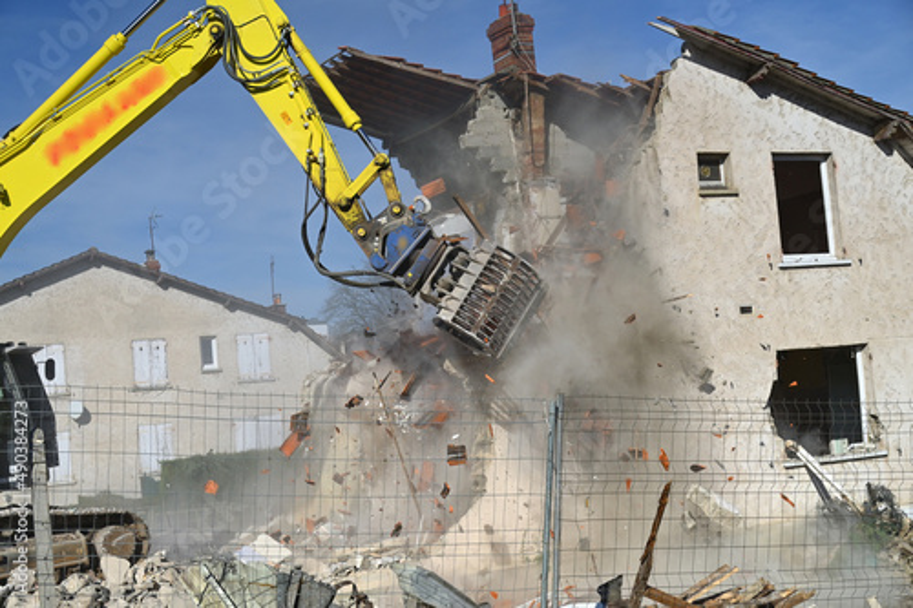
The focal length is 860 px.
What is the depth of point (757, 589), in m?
6.664
